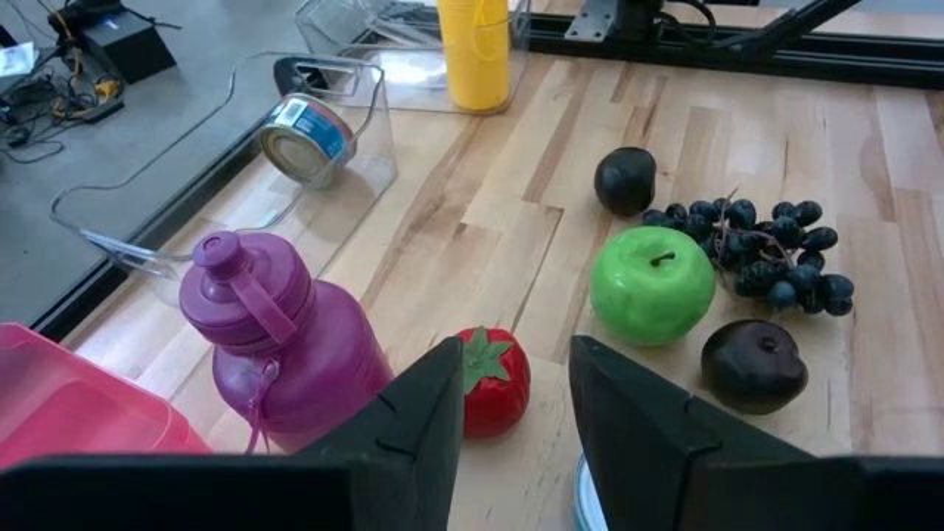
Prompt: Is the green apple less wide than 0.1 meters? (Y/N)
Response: Y

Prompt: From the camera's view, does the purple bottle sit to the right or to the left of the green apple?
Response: Left

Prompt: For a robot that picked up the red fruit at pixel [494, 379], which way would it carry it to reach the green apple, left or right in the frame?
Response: Right

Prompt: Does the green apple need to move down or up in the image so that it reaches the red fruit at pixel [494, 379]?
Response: Down

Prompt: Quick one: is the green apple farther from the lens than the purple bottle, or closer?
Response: Farther

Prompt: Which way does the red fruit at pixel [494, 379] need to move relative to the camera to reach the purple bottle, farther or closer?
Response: Closer

